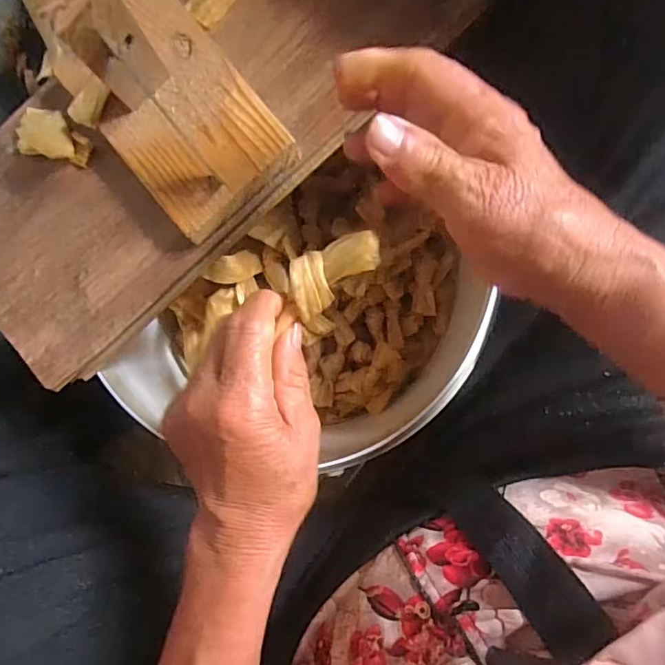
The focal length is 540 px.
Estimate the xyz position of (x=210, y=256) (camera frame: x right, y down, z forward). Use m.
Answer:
(-0.083, -0.051, 0.372)

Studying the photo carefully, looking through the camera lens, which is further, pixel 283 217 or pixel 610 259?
pixel 283 217

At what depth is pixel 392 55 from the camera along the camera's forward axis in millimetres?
253

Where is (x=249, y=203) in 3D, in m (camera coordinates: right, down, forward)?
(-0.054, -0.083, 0.360)

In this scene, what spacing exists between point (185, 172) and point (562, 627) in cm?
31.7

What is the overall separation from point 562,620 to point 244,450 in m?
0.159

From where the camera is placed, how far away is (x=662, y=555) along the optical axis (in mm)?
260

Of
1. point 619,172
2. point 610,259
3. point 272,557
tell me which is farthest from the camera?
point 619,172

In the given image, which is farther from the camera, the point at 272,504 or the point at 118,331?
the point at 118,331

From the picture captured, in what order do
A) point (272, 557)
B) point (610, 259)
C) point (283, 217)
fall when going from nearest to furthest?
point (610, 259) → point (272, 557) → point (283, 217)

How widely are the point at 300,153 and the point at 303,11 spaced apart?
0.290 feet

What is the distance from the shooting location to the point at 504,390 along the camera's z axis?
1.266 ft

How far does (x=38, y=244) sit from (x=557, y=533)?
14.41 inches

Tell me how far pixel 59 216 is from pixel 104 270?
4.8cm

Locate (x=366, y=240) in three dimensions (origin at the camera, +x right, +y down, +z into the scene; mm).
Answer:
(15, -42, 256)

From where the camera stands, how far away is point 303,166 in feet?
1.210

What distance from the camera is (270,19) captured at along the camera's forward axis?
361 millimetres

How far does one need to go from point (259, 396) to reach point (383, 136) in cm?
12.3

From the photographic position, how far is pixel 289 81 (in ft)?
1.182

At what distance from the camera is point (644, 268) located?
0.235m

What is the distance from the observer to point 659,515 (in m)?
0.283

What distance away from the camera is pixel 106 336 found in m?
0.363

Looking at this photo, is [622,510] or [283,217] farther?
[283,217]
